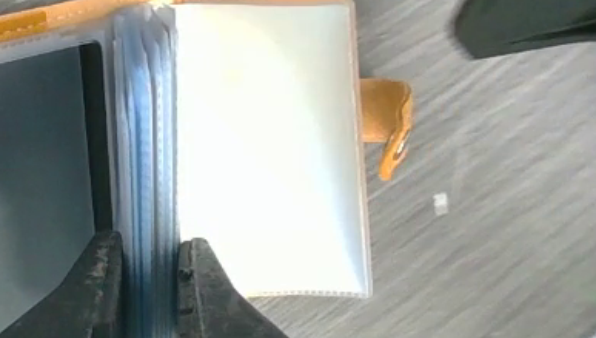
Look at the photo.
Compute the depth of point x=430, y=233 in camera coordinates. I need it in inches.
10.2 in.
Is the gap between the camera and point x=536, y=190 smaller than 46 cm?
yes
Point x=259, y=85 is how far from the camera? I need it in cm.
Close to 19.5 cm.
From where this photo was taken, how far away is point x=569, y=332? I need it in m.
Roughly 0.312 m.
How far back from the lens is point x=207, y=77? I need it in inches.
The depth is 7.2 in.
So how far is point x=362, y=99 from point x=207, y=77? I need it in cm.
Just about 6.0 cm.
